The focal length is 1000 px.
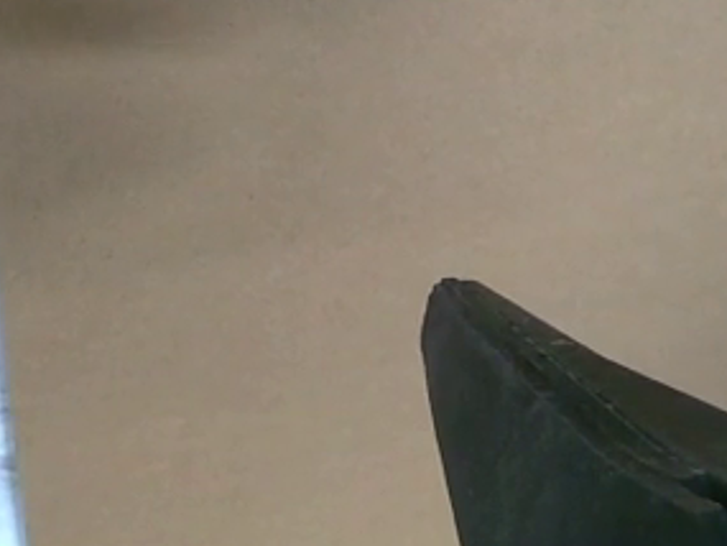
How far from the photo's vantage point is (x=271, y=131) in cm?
19.5

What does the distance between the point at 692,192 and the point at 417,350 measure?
8.2 centimetres

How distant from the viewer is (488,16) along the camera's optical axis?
198 millimetres

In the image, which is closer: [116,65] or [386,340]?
[116,65]

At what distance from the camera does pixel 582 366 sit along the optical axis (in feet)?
0.365

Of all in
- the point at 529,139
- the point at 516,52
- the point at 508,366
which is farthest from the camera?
the point at 529,139

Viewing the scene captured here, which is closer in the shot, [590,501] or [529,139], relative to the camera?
[590,501]

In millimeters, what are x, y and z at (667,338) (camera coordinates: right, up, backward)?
(91, -19, -327)

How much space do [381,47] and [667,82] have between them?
0.078 metres

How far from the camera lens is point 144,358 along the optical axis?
0.227 m

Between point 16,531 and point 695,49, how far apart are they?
0.204 m

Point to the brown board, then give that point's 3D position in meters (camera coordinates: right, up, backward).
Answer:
(445, 65), at (0.016, 0.042, -0.202)

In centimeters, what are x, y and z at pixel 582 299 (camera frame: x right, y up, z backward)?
(5.9, -0.7, -28.8)

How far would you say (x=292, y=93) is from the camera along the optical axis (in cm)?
19.0

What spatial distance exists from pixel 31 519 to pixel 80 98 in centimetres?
12.9

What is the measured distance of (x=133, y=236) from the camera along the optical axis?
199 millimetres

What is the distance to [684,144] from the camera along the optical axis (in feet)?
0.843

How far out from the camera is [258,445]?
0.891ft
